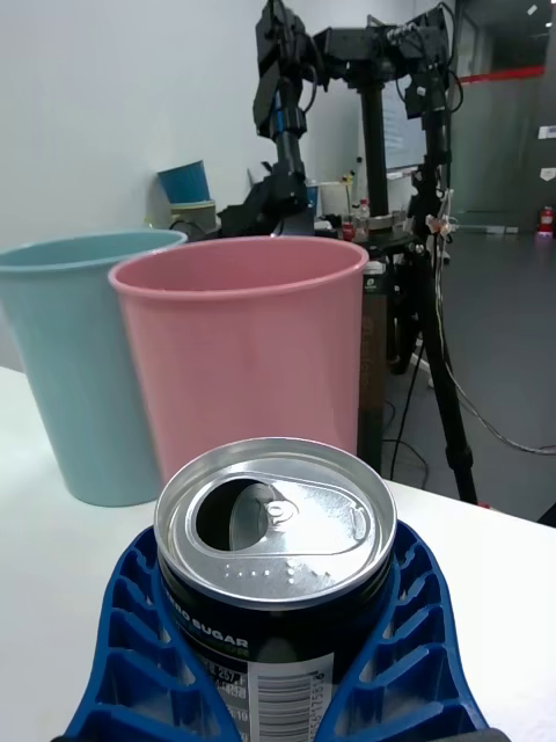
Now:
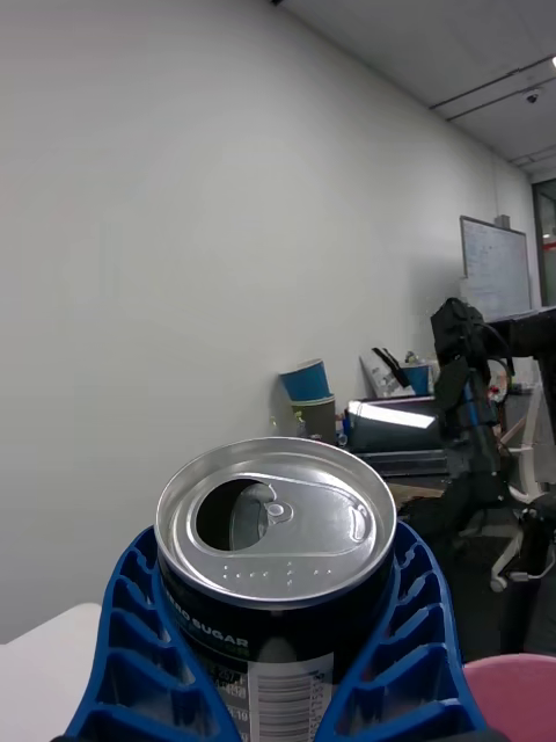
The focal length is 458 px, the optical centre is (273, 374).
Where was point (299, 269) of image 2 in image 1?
[180, 50]
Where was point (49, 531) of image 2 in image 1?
out of view
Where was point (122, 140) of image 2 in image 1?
out of view
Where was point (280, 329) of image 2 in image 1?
[158, 121]
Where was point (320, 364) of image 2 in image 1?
[200, 163]
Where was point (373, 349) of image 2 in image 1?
[263, 163]
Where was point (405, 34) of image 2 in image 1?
out of view
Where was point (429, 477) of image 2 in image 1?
hidden
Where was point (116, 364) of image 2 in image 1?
out of view
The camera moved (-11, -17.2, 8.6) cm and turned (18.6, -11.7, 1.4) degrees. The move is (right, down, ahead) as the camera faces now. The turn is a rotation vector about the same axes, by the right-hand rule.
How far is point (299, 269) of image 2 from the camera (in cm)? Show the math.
Match in image 1: (180, 50)
Lens distortion: too large to triangulate
Depth: about 215.5 cm
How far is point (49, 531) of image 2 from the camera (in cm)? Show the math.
Match in image 1: out of view, so can't triangulate
Depth: about 126.6 cm
